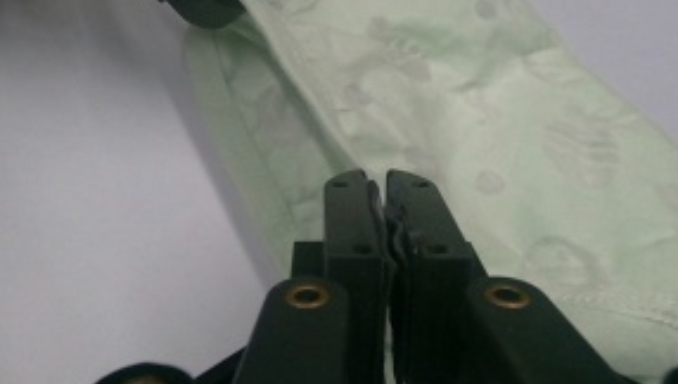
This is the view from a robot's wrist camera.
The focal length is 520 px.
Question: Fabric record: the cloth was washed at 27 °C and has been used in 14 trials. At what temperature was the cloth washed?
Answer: The cloth was washed at 27 °C.

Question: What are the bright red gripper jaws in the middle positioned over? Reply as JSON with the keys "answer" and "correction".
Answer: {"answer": "a piece of fabric", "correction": "the gripper jaws are black, not bright red"}

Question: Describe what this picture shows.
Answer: A black two-jawed gripper reaches over a pale green patterned cloth lying on a plain light surface, with another dark object partly visible at the top edge.

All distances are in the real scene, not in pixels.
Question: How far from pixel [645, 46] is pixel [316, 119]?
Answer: Approx. 6 inches

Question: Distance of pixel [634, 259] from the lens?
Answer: Approx. 5 inches

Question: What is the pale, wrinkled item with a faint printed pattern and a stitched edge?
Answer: A light green cloth

